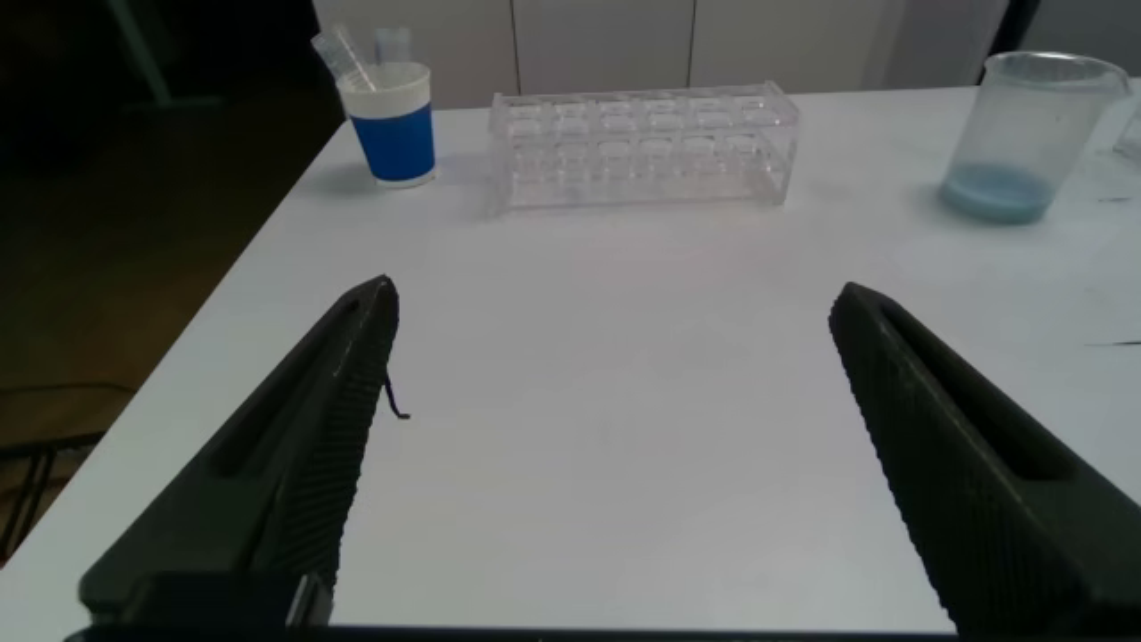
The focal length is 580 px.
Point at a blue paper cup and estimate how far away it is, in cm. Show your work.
Location: (389, 113)
Endpoints: (383, 67), (391, 186)
Size in the image = √((391 - 383)² + (186 - 67)²) = 119 px
Actual size ≈ 10.3 cm
Depth = focal length × actual size / size in the image = 580 × 10.3 / 119 = 50.2 cm
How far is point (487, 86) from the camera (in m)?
1.317
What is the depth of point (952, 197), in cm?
45.1
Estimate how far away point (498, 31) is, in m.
1.242
